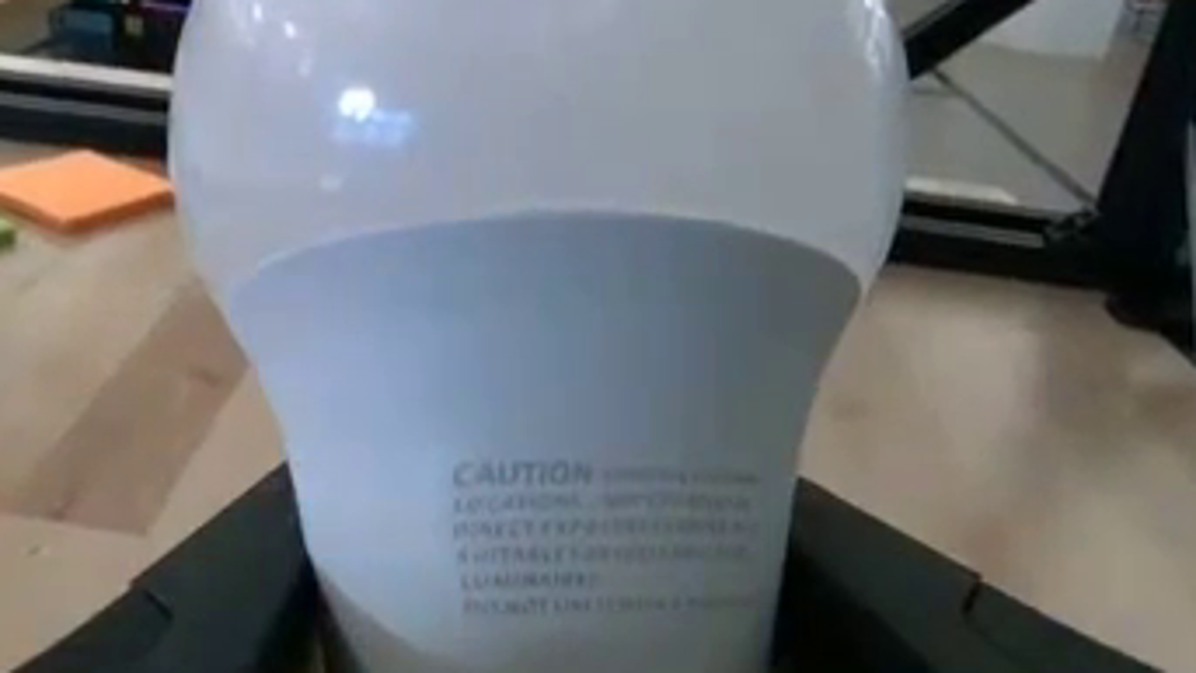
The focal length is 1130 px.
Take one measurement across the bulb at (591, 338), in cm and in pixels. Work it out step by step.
True span ≈ 4.3 cm
Edges: (238, 338), (838, 338)
Apparent span = 838 - 238 = 600 px
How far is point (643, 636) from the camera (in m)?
0.072
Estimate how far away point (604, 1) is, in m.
0.069
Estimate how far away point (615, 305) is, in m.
0.070
